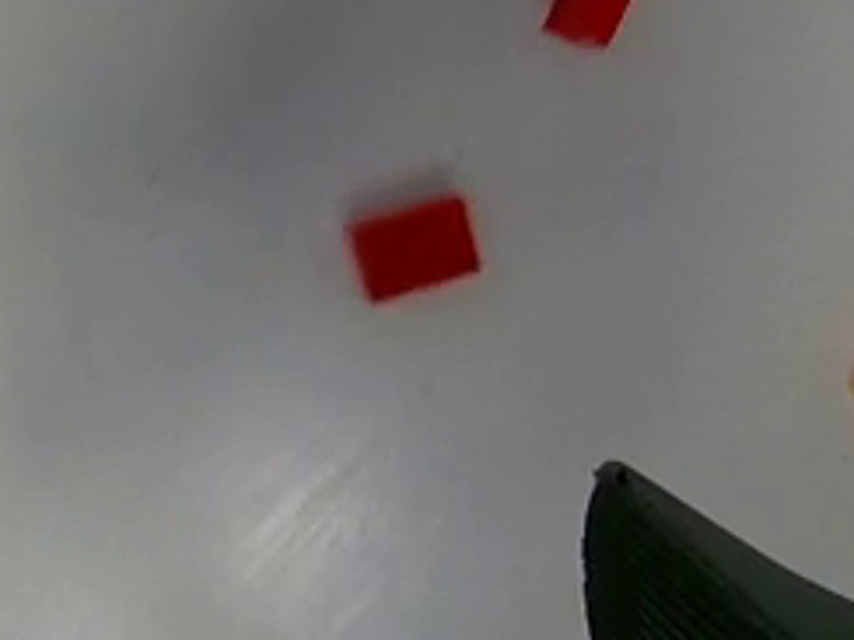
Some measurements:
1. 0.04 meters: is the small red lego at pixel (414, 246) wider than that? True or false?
False
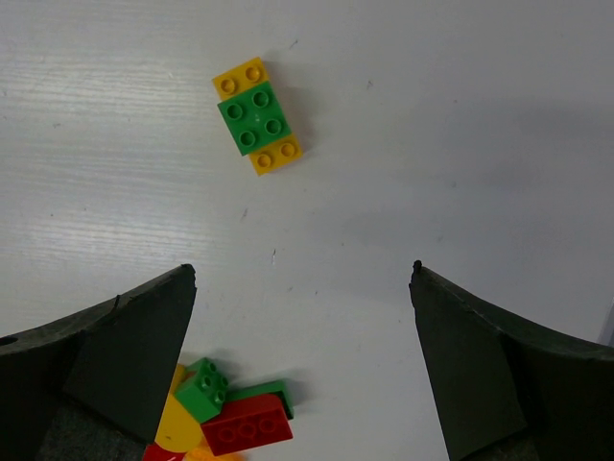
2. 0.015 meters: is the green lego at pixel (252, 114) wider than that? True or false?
True
